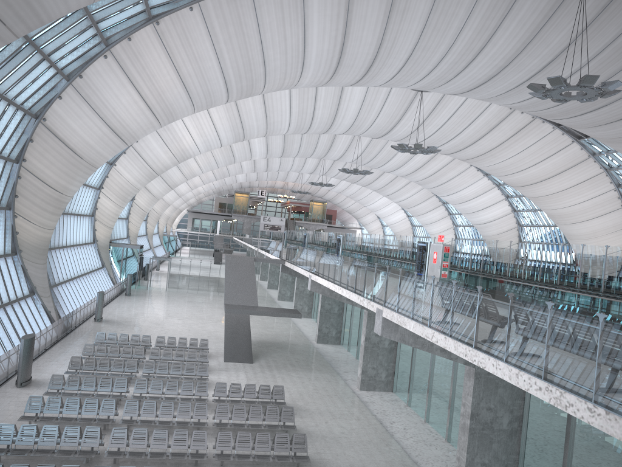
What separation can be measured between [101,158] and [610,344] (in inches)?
1090

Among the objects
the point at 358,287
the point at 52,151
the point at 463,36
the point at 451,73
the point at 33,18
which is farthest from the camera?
the point at 451,73

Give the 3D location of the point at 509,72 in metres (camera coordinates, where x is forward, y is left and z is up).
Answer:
(31.12, -11.46, 9.28)

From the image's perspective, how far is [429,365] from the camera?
69.3 feet

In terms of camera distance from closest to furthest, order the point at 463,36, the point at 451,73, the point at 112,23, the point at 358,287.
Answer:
the point at 358,287
the point at 112,23
the point at 463,36
the point at 451,73

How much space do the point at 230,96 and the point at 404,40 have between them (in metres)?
10.0

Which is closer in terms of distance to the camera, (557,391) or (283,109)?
(557,391)

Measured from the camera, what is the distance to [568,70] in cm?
3036

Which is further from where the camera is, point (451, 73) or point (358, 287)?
point (451, 73)

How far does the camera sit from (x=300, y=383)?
78.9 ft

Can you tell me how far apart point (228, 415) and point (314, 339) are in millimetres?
18129

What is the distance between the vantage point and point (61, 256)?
116ft

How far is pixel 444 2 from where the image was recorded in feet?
84.8

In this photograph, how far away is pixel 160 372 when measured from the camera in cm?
2187

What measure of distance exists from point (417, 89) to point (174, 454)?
2891cm

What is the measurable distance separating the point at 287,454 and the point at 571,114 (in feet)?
98.3

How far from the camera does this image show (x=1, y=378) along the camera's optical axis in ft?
66.4

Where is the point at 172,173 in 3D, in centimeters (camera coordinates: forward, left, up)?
(6264, 1614, 696)

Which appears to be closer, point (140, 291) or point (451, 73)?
point (451, 73)

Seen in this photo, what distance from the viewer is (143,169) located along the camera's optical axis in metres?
45.2

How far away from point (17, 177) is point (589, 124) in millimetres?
34798

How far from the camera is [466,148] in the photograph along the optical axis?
167 ft

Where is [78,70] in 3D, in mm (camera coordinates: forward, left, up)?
(23621, 10215, 7125)
